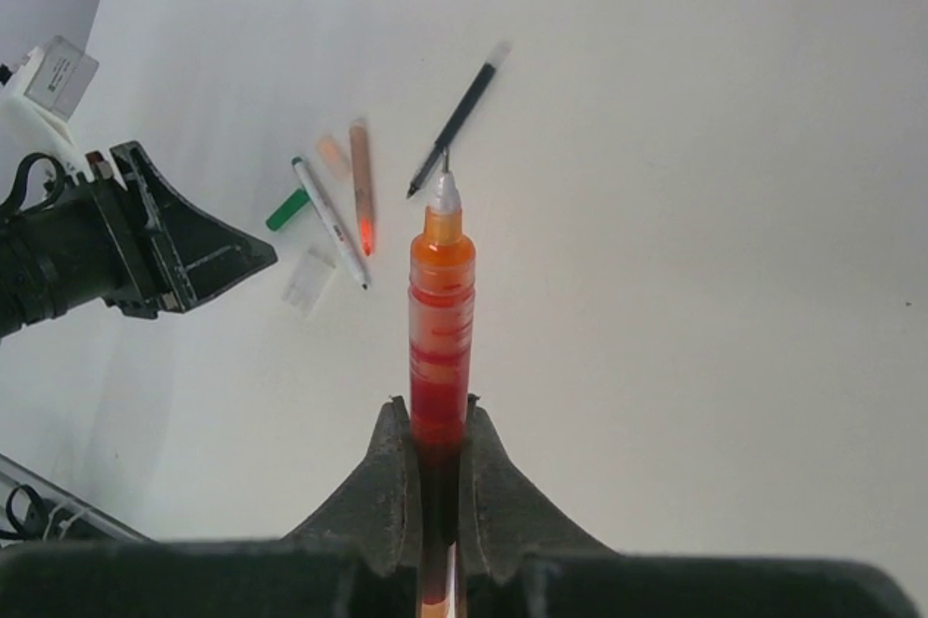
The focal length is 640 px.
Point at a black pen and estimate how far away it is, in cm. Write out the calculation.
Pixel: (484, 75)
Edge pixels: (407, 197), (505, 43)
Apparent size = √((505 − 407)² + (197 − 43)²) = 183 px
Real size ≈ 12.4 cm
Distance = focal length × real size / apparent size = 640 × 12.4 / 183 = 43.4 cm
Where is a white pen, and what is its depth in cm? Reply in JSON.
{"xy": [325, 209], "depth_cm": 47.1}
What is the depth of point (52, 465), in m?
0.593
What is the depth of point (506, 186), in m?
0.412
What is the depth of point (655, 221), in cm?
36.4
